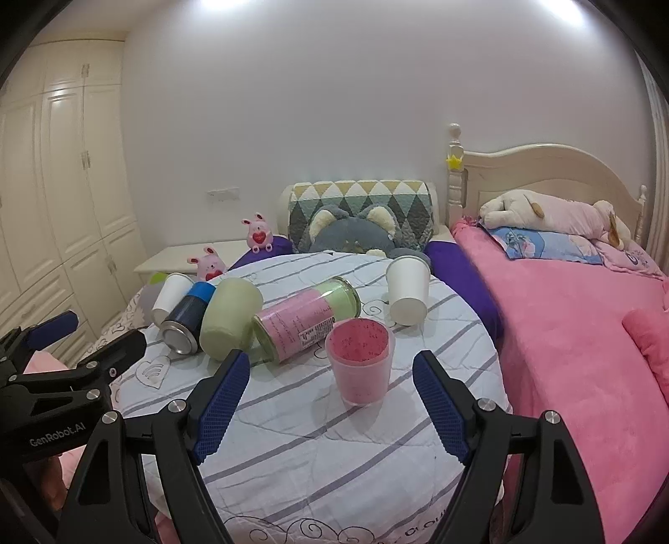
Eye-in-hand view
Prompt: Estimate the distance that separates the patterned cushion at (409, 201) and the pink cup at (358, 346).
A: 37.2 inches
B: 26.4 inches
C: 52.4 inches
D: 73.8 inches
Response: A: 37.2 inches

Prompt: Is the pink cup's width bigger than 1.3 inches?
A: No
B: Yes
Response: B: Yes

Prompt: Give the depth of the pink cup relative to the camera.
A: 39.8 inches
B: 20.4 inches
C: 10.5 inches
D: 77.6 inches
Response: C: 10.5 inches

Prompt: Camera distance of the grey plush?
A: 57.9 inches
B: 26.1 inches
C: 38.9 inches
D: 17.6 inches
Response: C: 38.9 inches

